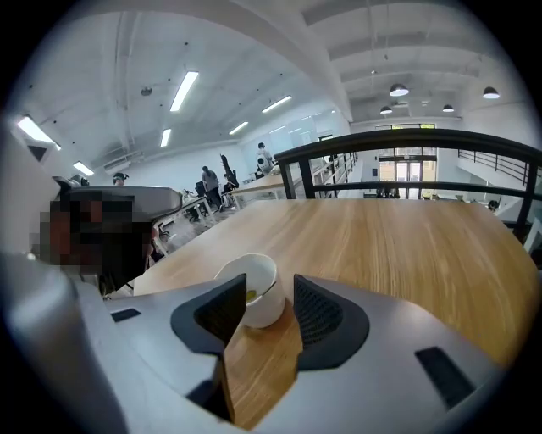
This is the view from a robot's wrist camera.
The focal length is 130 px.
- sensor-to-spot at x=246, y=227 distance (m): 0.53
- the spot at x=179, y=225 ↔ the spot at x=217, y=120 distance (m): 4.83
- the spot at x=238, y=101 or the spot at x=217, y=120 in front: spot at x=238, y=101
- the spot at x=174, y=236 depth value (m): 3.07
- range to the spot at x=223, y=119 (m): 4.94
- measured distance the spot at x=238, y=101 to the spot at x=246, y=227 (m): 5.60
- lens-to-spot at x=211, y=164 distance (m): 5.45
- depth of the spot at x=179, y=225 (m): 3.91
